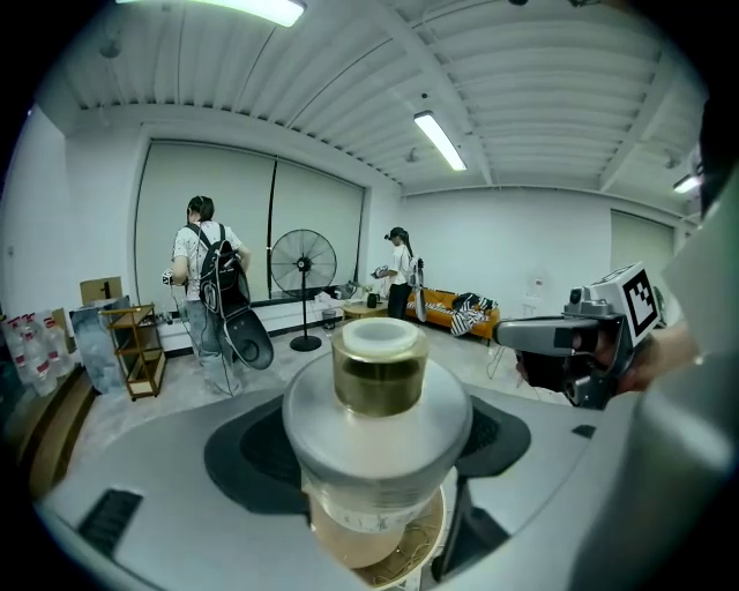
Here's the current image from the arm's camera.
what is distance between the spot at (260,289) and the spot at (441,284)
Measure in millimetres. The spot at (441,284) lies at a distance from the spot at (260,289) of about 3296 mm.
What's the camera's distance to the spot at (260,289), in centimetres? The depth of the spot at (260,289) is 228.7 cm.
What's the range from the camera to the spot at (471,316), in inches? The range from the camera to the spot at (471,316) is 102.3 in.
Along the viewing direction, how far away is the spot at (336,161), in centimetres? The spot at (336,161) lies at roughly 239.8 cm from the camera.
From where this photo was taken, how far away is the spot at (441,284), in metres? Measured from the camera, the spot at (441,284) is 3.475 m away.
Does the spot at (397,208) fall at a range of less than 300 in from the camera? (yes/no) yes
